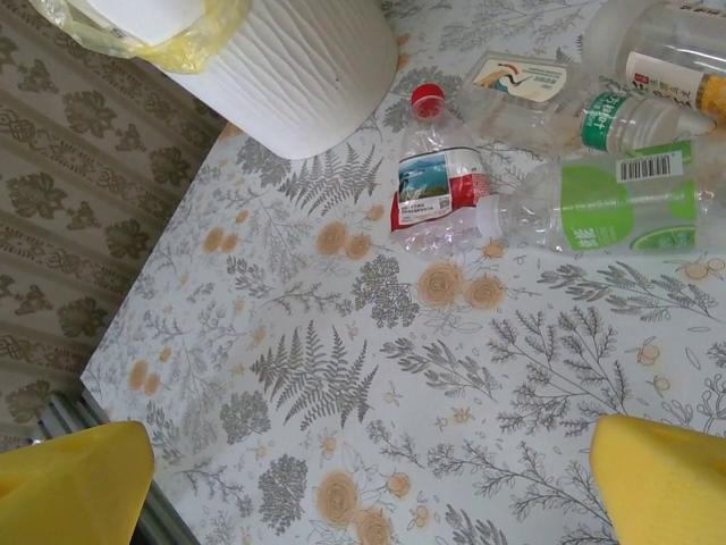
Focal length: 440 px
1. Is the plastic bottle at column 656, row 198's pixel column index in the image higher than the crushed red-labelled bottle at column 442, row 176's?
yes
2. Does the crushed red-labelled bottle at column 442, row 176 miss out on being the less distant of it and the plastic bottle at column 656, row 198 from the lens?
yes
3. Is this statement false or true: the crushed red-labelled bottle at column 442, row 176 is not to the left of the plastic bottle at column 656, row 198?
false
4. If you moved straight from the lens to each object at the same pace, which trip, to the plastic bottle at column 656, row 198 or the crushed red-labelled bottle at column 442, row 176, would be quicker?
the plastic bottle
